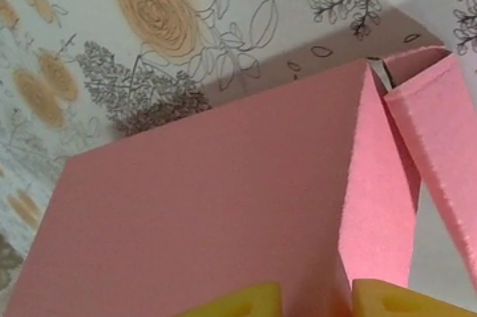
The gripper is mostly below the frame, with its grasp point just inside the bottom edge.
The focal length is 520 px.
* **fingertip-to-box at (x=188, y=230) lateral offset:** left by 1.4 inches
* **the box at (x=188, y=230) forward offset from the jaw tips along the gripper's pointing direction:** 1.9 inches
